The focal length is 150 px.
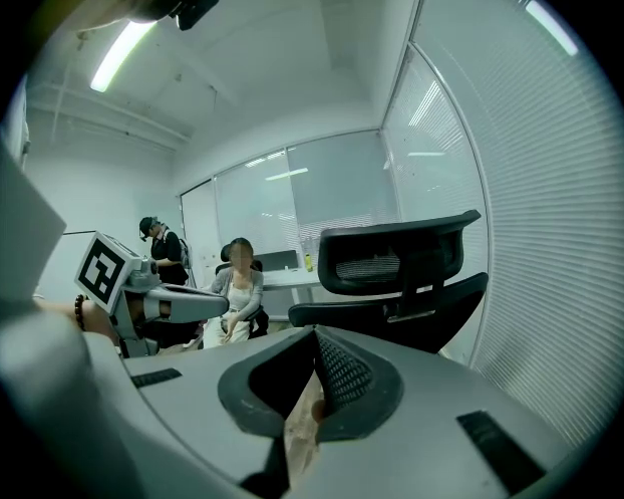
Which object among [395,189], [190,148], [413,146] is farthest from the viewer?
[190,148]

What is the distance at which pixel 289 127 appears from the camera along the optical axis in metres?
1.75

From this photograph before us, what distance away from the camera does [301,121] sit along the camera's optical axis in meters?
1.71

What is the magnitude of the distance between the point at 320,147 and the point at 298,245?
4.252 feet

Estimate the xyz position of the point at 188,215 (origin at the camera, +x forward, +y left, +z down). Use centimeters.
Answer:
(228.4, 224.9, -62.2)

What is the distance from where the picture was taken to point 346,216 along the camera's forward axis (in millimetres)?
1751

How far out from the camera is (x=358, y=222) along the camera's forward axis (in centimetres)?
173.2

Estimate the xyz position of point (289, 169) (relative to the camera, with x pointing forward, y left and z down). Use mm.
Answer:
(1820, 294, -1039)

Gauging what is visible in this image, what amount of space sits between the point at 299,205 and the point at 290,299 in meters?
1.29

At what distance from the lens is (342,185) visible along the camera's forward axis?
67.74 inches

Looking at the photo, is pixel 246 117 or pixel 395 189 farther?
pixel 246 117

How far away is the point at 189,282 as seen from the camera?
231.6cm

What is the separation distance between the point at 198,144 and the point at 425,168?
3417 millimetres

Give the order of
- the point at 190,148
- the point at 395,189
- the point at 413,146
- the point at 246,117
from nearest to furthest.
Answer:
the point at 413,146, the point at 395,189, the point at 246,117, the point at 190,148

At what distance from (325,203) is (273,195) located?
2.284 feet

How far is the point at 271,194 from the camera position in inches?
74.84

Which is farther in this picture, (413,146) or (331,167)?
(331,167)

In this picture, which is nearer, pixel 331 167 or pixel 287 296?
pixel 331 167

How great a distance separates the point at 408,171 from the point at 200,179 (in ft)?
9.81

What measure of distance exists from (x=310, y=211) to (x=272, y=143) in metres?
1.13

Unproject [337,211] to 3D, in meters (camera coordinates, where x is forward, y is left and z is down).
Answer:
(1.766, -0.305, -0.457)

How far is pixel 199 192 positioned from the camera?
217.5 cm

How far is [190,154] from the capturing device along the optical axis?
2111 millimetres
